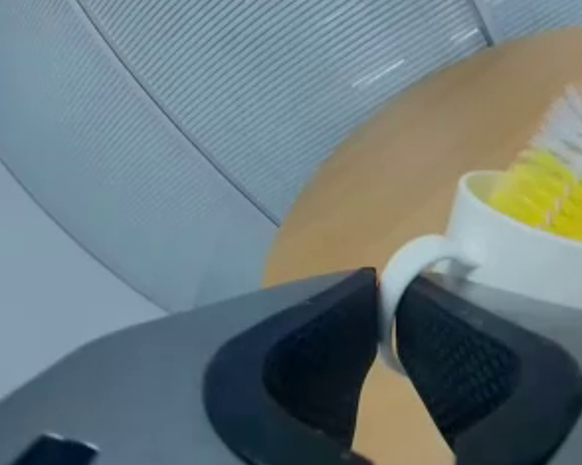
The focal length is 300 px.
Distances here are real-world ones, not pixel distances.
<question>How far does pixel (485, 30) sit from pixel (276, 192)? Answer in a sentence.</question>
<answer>distance from pixel (276, 192) to pixel (485, 30) is roughly 941 millimetres</answer>
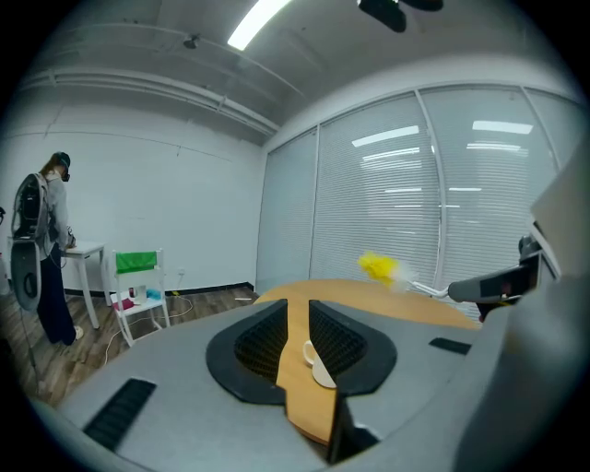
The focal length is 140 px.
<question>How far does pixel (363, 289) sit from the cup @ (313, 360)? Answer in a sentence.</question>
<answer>distance from the cup @ (313, 360) to pixel (363, 289) is roughly 648 millimetres</answer>
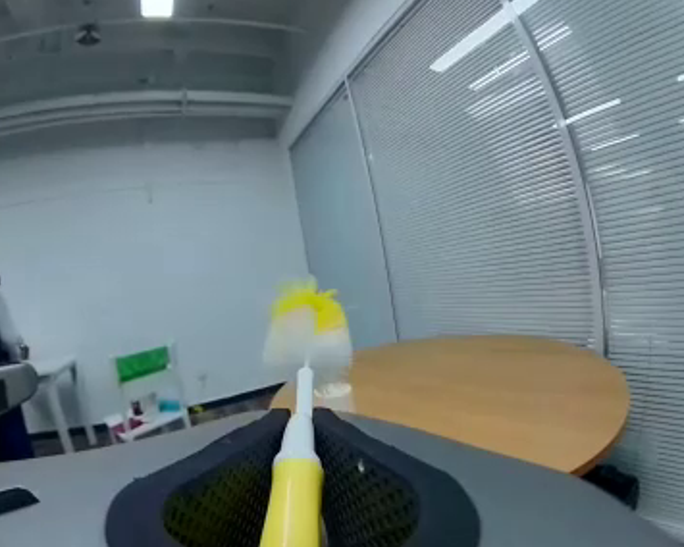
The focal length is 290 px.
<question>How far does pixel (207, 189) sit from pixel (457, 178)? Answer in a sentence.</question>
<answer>distance from pixel (457, 178) to pixel (207, 189) is roughly 2162 millimetres</answer>
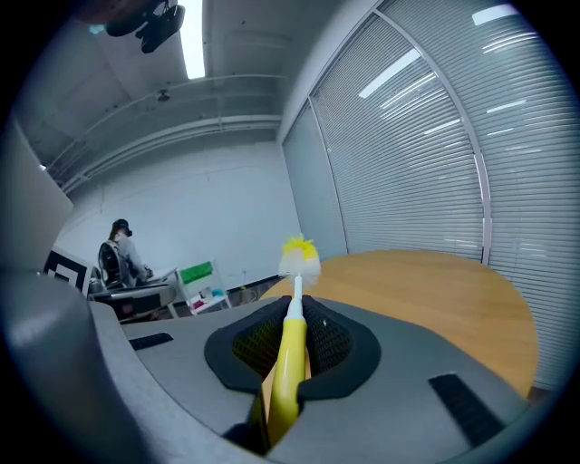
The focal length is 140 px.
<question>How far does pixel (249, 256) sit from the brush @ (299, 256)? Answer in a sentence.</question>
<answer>distance from the brush @ (299, 256) to pixel (249, 256) is roughly 2225 millimetres</answer>
